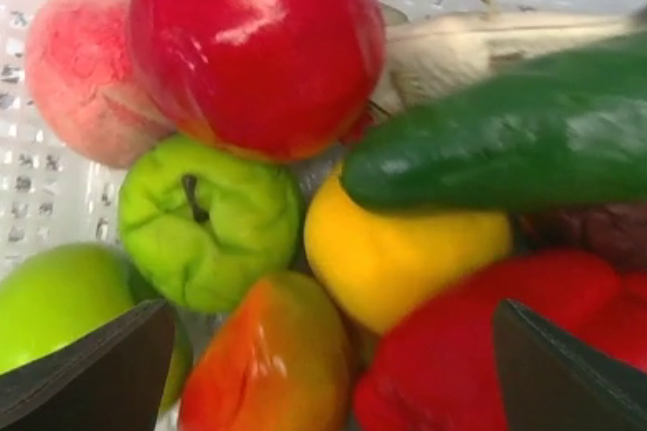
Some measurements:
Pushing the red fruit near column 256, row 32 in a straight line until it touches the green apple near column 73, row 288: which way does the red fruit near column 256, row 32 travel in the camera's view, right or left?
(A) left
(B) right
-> A
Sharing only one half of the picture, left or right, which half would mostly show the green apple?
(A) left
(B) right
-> A
